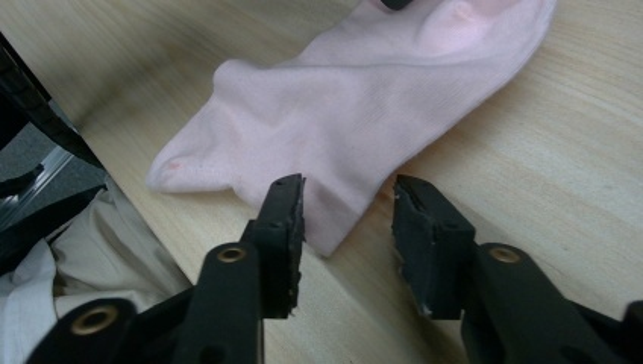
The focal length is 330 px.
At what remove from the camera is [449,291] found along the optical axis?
71mm

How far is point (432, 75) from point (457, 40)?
3.6 cm

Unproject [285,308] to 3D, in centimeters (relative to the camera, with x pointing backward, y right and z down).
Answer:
(-7.5, -0.8, 2.9)

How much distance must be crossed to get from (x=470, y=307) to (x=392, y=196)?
55 mm

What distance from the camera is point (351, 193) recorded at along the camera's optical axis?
107 mm

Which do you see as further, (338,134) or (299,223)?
(338,134)

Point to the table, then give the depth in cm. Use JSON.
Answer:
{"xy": [166, 216], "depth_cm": 14.5}

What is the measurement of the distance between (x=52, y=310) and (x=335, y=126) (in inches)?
7.22

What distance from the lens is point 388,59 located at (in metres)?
0.13

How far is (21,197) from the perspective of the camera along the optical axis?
0.80 metres

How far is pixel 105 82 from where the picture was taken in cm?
18.8

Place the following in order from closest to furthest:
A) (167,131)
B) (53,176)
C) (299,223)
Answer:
(299,223) → (167,131) → (53,176)

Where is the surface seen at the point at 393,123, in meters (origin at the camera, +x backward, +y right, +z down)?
(-0.106, 0.023, -0.019)

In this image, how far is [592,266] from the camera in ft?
0.31

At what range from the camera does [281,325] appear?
4.54 inches

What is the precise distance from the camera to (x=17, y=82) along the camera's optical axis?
0.14 meters

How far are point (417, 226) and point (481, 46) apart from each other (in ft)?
0.27

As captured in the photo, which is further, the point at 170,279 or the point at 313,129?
the point at 170,279
